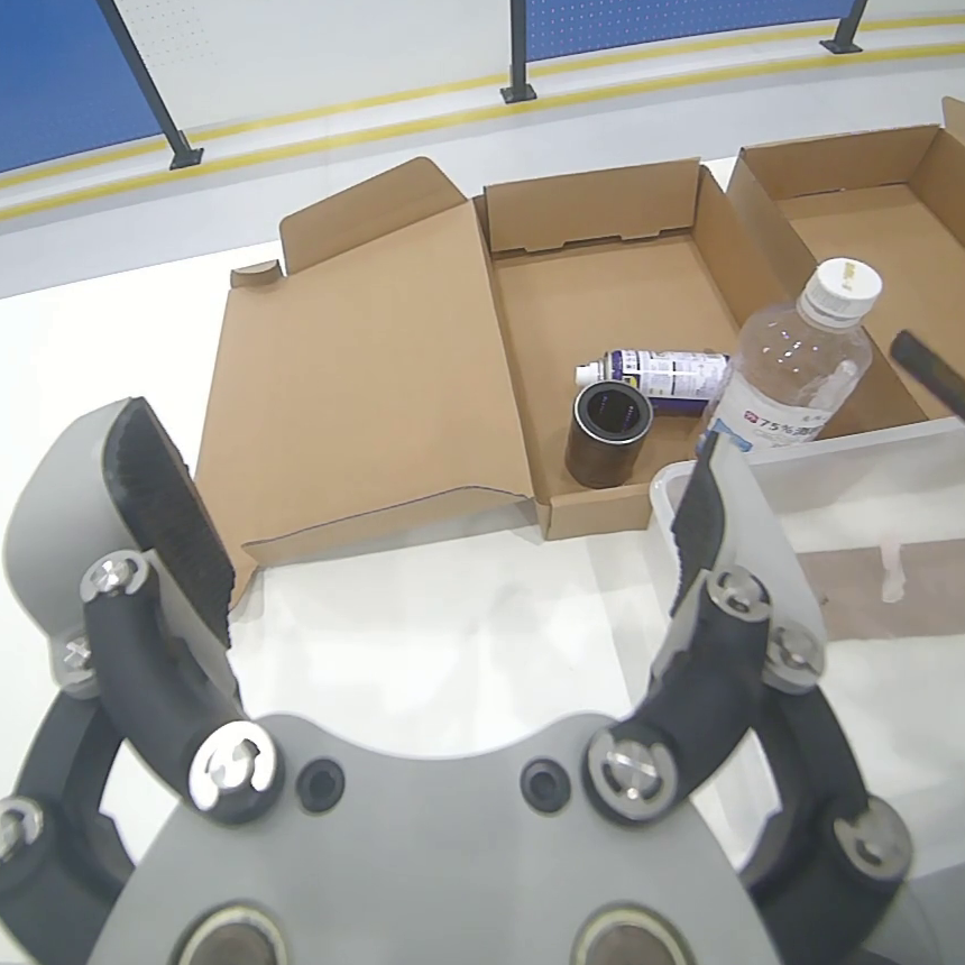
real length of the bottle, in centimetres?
~11.2 centimeters
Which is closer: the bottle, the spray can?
The bottle
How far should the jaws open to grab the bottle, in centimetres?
~6.5 centimeters
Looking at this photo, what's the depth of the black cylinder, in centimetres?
~34.4 centimeters
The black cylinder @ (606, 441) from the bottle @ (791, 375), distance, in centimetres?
~10.9 centimeters
